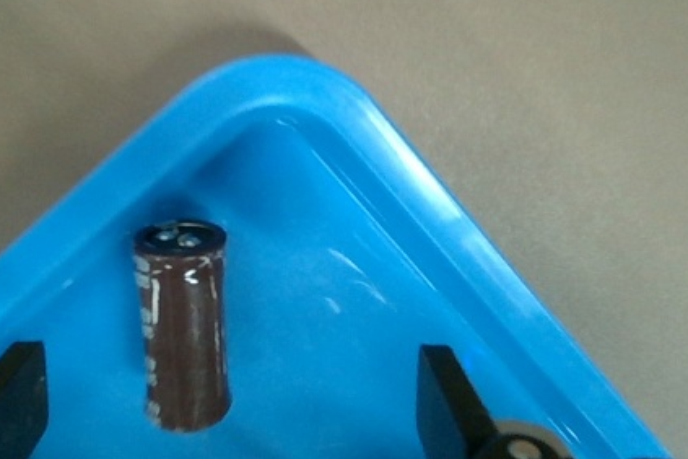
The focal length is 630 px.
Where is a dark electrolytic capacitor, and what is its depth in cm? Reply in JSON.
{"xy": [182, 323], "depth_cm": 18.1}
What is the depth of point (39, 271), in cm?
17.8
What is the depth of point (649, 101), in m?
0.210
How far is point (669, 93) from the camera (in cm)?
21.0
